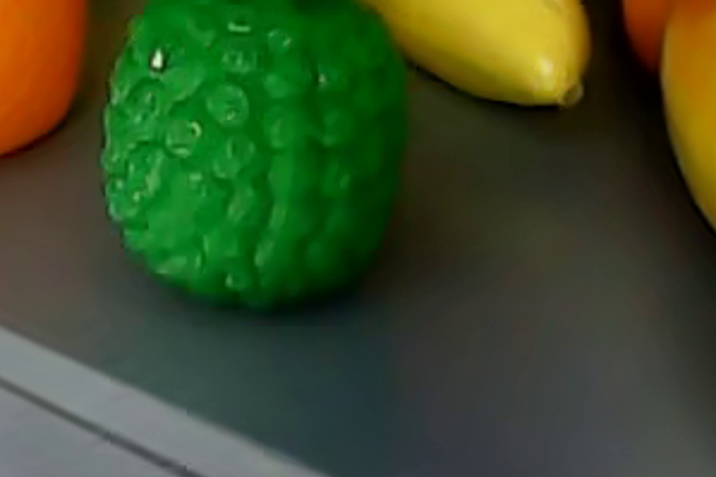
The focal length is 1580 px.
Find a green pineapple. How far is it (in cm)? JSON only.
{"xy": [255, 118], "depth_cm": 19.7}
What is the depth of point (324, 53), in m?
0.197
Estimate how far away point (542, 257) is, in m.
0.233
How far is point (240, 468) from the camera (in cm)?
20.3
